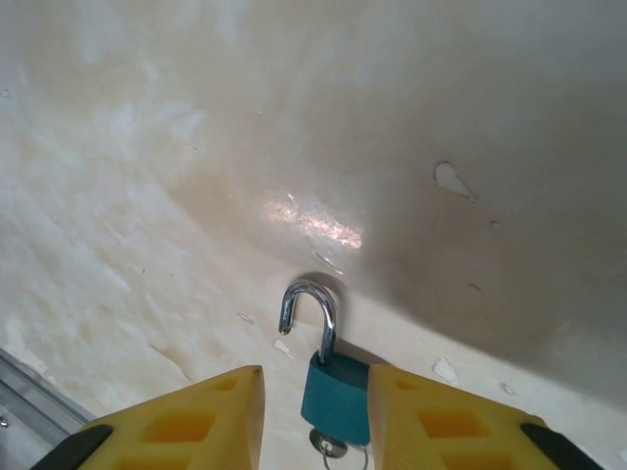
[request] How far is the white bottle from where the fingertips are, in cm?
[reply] no white bottle in view
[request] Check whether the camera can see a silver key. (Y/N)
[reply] Y
